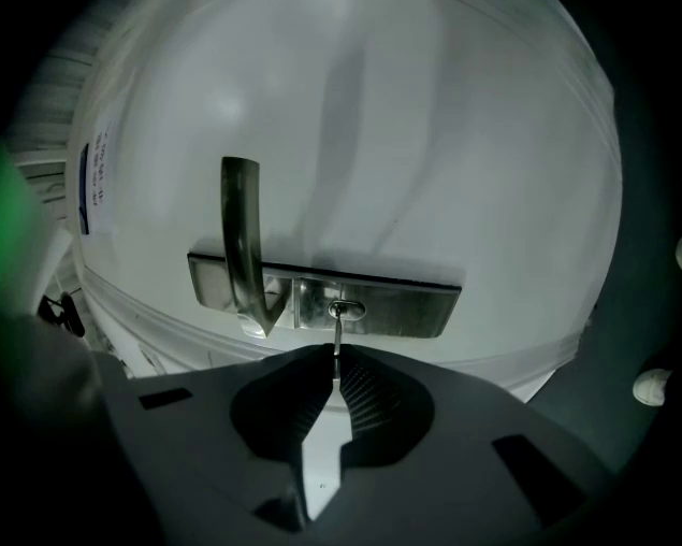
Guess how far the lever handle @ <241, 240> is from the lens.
88 mm.

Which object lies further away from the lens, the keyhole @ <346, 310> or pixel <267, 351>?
Pixel <267, 351>.

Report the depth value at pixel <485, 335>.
195 mm.

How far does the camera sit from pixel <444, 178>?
123 mm.

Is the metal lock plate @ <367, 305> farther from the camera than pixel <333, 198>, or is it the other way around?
The metal lock plate @ <367, 305>.

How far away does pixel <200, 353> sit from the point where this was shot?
211 mm.

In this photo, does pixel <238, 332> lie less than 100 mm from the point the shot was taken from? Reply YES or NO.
NO.

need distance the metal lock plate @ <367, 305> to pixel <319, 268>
64 mm.

